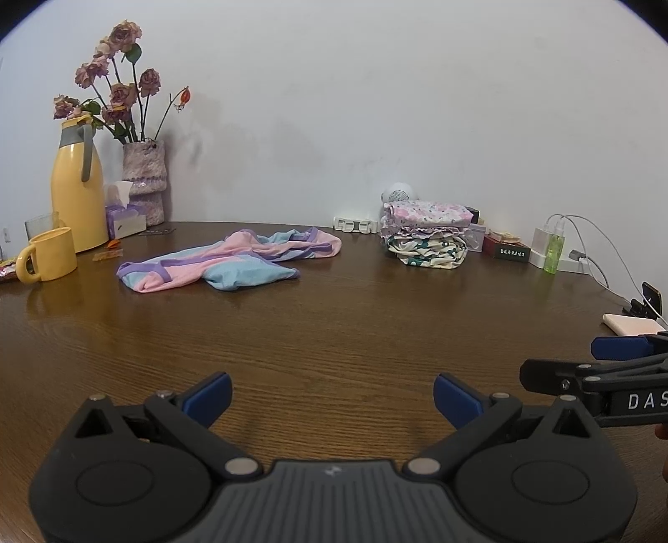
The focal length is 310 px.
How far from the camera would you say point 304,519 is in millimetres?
44

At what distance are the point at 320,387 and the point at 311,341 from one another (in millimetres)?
67

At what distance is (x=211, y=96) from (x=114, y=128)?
281mm

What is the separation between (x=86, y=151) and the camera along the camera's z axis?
424 mm

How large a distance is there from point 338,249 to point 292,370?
33.8cm

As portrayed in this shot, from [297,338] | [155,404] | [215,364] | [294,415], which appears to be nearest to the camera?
[155,404]

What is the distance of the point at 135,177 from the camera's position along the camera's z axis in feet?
2.10

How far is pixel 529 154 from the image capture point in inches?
24.05

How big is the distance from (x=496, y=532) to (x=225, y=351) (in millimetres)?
262

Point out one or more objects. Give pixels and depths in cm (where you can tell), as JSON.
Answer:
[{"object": "yellow mug", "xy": [48, 255]}, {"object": "crumpled pink-and-blue garment", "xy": [228, 264], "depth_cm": 39.0}]

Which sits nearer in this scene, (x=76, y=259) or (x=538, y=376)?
(x=538, y=376)

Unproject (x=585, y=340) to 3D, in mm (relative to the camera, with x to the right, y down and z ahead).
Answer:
(340, 52, 316)

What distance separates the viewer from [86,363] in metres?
0.22

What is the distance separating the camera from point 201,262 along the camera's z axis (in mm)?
440

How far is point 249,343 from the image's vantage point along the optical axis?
28.1 centimetres

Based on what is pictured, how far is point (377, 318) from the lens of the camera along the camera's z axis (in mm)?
343

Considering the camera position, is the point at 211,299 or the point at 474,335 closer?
the point at 474,335

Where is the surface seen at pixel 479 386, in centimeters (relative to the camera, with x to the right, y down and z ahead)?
(12.6, 7.3, 24.1)
